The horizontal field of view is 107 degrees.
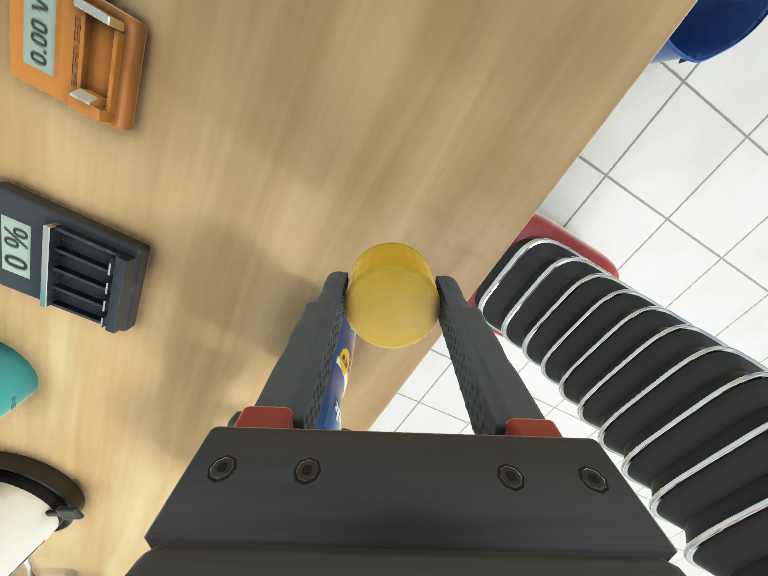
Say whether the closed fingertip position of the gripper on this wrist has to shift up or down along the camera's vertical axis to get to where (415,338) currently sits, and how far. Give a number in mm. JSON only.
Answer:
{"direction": "down", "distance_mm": 27}

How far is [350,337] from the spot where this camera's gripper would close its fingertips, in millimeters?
126

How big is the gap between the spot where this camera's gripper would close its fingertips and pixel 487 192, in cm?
15.9

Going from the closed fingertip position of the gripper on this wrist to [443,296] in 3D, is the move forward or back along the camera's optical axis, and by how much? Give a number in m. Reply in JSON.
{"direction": "back", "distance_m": 0.025}

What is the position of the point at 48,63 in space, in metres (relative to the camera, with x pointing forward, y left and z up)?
(0.213, 0.249, 0.166)

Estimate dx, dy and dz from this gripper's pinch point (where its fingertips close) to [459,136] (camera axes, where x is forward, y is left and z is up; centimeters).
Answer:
(7.8, -6.0, 12.9)

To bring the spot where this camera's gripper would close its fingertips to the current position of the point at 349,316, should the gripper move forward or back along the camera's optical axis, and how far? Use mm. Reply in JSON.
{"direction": "back", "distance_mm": 22}

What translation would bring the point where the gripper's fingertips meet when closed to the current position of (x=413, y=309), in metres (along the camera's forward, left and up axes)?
(-0.024, -0.010, -0.011)

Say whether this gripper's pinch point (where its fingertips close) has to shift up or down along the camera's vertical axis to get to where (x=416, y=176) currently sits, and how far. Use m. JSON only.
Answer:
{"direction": "up", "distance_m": 0.100}

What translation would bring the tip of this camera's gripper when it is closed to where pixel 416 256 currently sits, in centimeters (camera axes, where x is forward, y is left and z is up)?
(-1.3, -1.3, 1.6)

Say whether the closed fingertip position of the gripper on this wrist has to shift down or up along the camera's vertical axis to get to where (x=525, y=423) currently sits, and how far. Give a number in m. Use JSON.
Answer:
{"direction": "down", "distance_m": 0.035}

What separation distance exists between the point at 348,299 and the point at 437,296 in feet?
0.144

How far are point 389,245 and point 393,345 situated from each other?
0.181 ft

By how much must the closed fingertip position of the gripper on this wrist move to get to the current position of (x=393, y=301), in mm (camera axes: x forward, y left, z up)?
(-26, 0, -7)

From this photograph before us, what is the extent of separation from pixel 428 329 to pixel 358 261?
5.5 cm

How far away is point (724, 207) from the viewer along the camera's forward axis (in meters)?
1.120

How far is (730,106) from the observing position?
97.8 cm

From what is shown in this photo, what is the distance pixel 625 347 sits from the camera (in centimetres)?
69.6

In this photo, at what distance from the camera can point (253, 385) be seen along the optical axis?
0.369m

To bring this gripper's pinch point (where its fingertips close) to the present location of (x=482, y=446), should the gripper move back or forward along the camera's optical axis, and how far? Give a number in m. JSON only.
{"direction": "back", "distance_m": 0.111}
